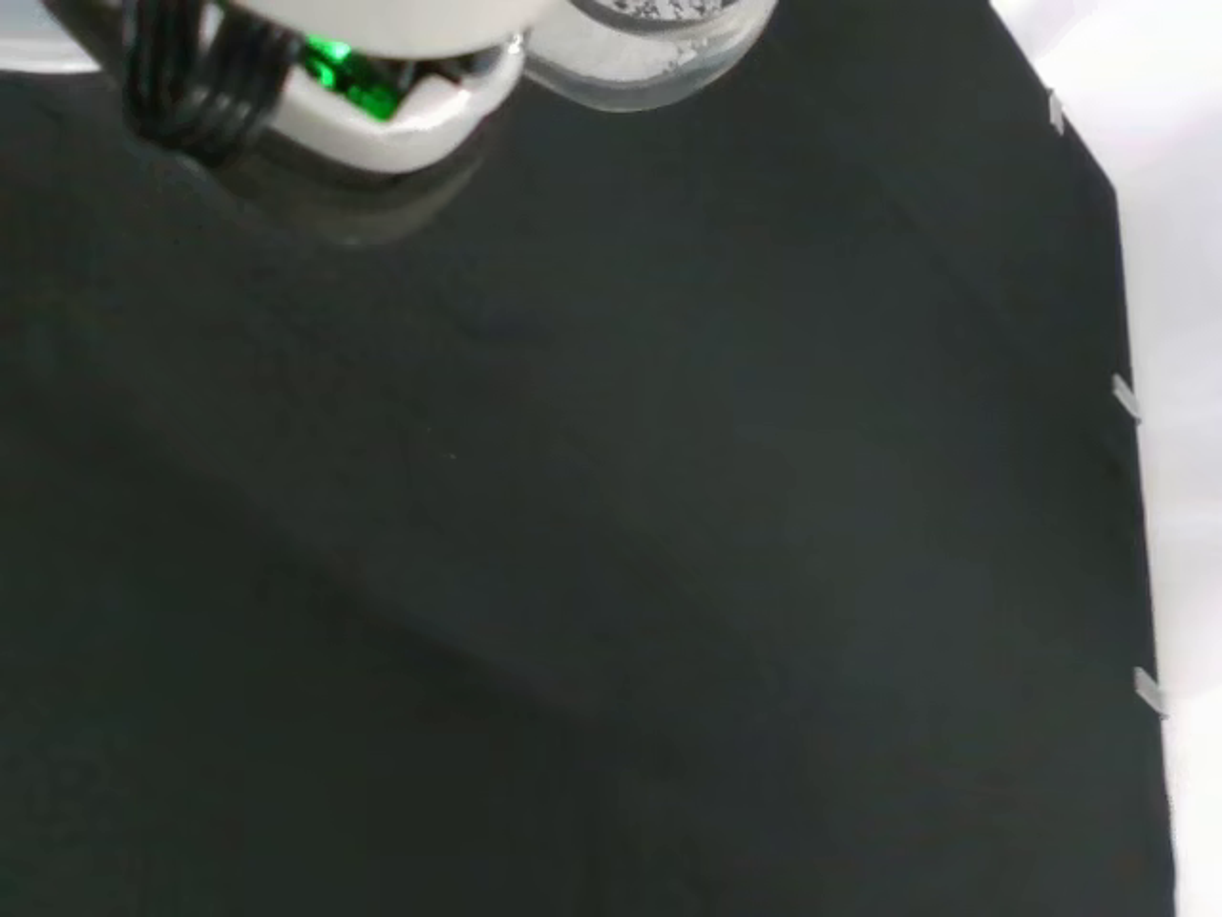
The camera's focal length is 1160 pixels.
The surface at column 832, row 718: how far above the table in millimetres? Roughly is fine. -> approx. 0mm
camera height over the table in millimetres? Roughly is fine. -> approx. 288mm
